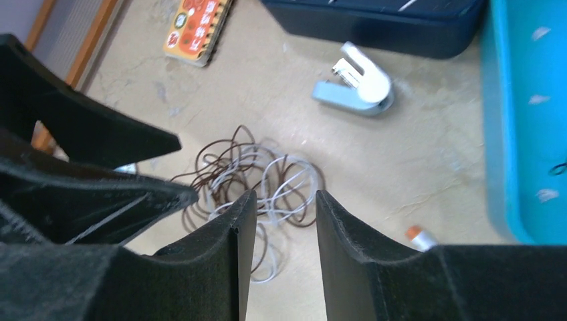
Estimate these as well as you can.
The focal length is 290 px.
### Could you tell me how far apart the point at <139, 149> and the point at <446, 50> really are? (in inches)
The distance is about 9.8in.

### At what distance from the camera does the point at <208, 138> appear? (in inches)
It's 13.0in away.

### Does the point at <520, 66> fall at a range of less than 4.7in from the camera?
no

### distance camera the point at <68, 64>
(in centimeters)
It's 46.1cm away.

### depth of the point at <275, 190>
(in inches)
That's 11.3in.

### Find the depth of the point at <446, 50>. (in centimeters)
It's 22.2cm away.

